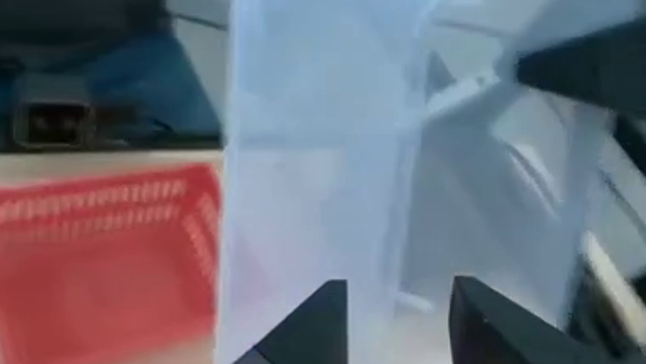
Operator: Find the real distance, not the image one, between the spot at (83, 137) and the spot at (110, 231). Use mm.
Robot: 76 millimetres
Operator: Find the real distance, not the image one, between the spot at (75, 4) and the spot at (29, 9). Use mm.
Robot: 38 millimetres
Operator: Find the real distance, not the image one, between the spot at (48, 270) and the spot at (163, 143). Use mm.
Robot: 146 millimetres
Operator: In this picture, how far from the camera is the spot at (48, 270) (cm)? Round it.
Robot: 36 centimetres
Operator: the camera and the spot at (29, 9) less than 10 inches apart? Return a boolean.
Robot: False
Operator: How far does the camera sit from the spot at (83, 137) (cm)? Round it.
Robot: 41 centimetres
